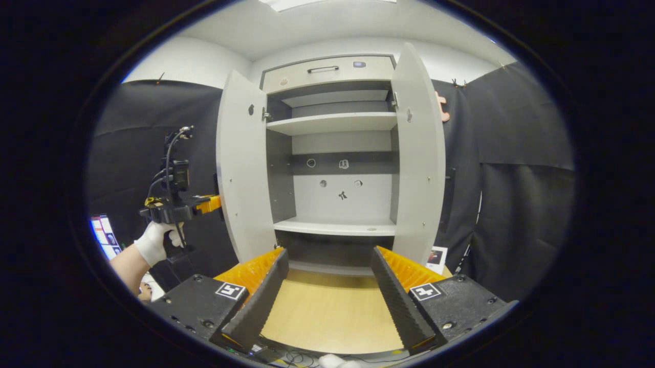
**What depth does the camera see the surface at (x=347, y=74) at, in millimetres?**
435 millimetres.

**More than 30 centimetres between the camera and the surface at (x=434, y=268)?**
Yes.

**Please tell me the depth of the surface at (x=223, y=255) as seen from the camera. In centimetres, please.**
81.8 centimetres.

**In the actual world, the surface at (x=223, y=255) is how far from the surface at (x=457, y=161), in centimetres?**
168.5 centimetres.

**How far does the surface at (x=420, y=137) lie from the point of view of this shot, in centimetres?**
28.3 centimetres.

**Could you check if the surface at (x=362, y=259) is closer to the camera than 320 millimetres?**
No.

